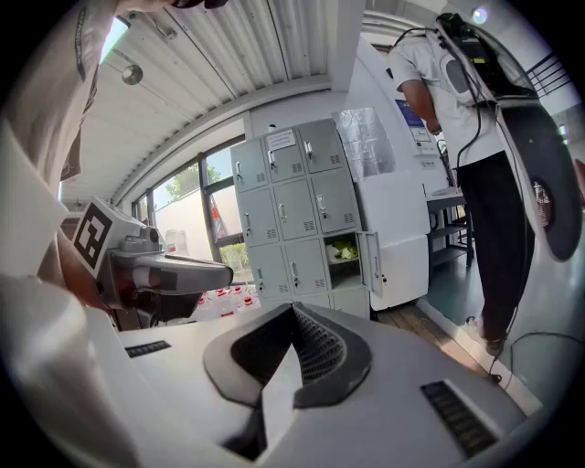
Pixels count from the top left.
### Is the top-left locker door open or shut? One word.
Shut

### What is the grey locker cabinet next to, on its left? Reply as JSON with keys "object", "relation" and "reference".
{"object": "grey locker cabinet", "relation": "next to", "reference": "window"}

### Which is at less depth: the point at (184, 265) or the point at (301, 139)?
the point at (184, 265)

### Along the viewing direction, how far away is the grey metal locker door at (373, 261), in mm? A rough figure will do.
~790 millimetres

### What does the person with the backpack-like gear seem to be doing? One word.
Standing

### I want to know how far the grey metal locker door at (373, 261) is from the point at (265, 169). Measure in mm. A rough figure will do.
~1027 millimetres

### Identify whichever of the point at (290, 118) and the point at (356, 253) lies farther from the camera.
the point at (290, 118)

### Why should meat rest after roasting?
Resting lets the juices settle back through the meat, so less runs out when it is cut.

